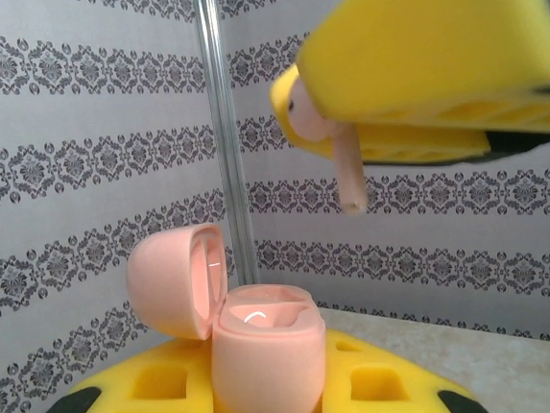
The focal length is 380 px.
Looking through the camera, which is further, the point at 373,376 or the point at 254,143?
the point at 254,143

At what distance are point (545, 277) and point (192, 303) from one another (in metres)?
0.683

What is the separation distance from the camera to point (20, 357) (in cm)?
47.3

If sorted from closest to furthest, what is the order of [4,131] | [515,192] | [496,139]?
[496,139] < [4,131] < [515,192]

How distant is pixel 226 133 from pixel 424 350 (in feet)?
1.792

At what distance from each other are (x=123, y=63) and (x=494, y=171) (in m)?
0.614

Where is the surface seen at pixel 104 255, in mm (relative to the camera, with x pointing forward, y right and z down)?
(580, -267, 76)

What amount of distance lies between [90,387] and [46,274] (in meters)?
0.529

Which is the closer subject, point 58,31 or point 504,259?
point 58,31

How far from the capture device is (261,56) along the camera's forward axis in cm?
73.6

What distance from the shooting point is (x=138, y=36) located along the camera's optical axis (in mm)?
638

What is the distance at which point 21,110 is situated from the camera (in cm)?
48.0

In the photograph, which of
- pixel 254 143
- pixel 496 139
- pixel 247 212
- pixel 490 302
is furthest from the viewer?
pixel 247 212

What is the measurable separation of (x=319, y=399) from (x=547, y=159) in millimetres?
629

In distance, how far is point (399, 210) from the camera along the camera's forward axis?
0.676 metres

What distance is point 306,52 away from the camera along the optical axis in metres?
0.069

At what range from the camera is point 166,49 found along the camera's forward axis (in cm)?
69.1

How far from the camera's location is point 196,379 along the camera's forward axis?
0.064 m

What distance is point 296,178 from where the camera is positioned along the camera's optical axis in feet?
2.511

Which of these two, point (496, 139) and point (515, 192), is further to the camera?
point (515, 192)

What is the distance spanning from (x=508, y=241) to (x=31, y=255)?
2.301 ft

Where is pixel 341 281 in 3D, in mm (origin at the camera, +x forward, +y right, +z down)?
(771, 135, 154)

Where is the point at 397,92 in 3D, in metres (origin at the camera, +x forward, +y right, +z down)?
(0.063, 0.020, -0.019)
